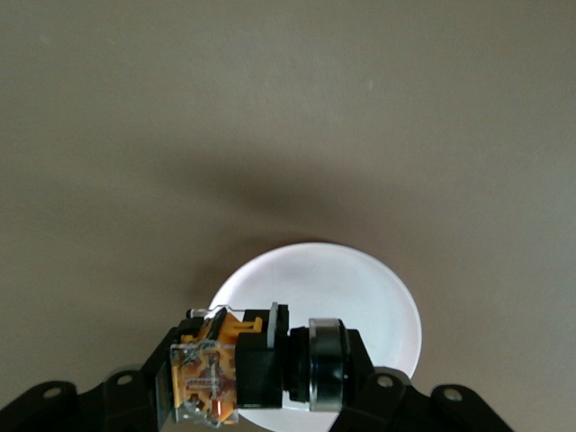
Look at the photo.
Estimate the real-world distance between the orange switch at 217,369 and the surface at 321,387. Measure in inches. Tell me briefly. It comes to 1.5 inches.
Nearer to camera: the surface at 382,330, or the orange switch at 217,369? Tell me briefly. It's the orange switch at 217,369.
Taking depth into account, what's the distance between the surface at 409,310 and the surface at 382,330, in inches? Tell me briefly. I'd say 1.2 inches.
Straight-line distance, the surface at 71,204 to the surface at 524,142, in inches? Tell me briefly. It comes to 14.2 inches.
